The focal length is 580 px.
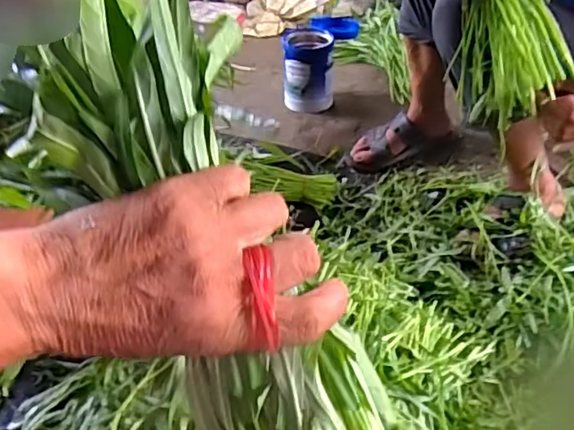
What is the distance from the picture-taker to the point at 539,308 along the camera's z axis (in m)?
0.960

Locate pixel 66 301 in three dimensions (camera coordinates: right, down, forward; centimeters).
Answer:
(-8.8, 3.5, 23.2)

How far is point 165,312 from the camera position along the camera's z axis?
237 mm

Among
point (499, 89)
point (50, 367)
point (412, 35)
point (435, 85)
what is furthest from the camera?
point (435, 85)

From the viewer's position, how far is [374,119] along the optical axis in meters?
1.527

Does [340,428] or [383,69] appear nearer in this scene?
[340,428]

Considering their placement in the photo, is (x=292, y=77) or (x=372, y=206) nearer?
(x=372, y=206)

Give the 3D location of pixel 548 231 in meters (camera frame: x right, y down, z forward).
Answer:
(0.493, 0.031, 1.079)

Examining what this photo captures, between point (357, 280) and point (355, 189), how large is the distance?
16.77 inches

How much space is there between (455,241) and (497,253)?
0.091 metres

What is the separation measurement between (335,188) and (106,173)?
1.060 meters

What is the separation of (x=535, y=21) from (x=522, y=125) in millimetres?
228

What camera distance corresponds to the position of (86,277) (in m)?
0.235

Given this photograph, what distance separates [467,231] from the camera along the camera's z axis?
3.744ft

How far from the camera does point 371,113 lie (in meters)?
1.539

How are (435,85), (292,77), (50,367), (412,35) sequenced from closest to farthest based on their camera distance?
(50,367), (412,35), (435,85), (292,77)

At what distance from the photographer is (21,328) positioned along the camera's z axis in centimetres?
22.7

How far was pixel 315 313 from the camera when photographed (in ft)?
0.818

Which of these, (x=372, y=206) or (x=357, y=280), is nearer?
(x=357, y=280)

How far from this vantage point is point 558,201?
3.727 ft

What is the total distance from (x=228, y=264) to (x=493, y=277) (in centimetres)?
88.9

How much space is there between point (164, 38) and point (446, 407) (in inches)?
30.57

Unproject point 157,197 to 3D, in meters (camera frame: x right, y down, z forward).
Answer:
(-0.054, -0.007, 0.244)
